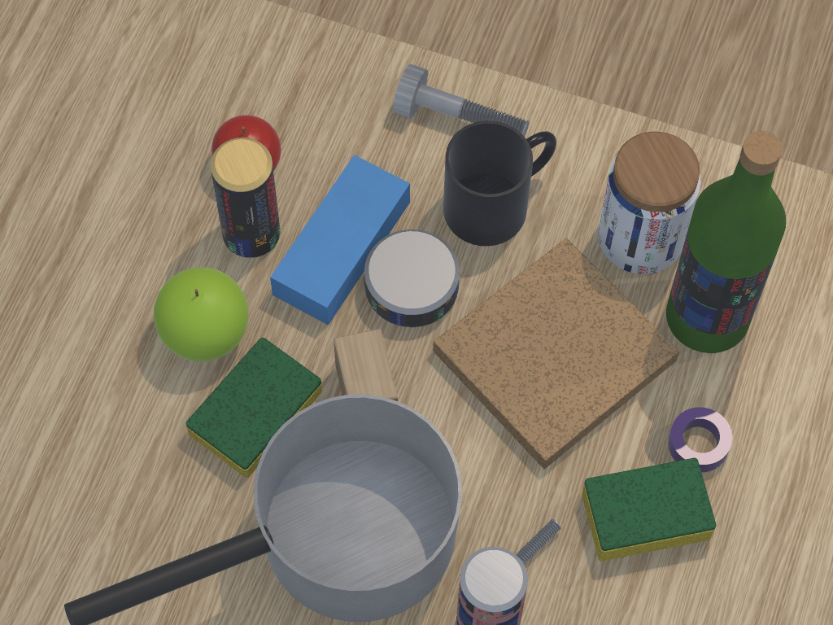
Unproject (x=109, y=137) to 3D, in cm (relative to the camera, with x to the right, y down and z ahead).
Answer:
(-28.8, -16.4, 188.6)

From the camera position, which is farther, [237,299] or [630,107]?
[630,107]

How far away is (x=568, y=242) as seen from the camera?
5.960 ft

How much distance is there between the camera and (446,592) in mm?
1700

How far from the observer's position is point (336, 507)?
172.7cm

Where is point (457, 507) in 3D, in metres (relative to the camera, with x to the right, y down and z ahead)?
(0.033, 0.158, 1.632)

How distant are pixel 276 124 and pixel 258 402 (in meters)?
0.295

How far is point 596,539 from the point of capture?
170.0 centimetres

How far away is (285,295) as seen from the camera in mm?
1799

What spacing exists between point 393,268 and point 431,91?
18.8cm

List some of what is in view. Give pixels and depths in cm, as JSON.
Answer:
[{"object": "can", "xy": [412, 278], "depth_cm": 178.6}, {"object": "bolt", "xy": [444, 102], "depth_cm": 186.7}]

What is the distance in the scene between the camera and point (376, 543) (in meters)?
1.713

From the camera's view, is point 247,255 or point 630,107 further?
point 630,107

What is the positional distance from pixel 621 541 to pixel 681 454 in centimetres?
10.2

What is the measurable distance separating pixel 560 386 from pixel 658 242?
0.154 m

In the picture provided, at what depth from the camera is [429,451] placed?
67.15 inches

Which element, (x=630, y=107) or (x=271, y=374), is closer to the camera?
(x=271, y=374)

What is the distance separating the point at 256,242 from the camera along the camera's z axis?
1.802 meters
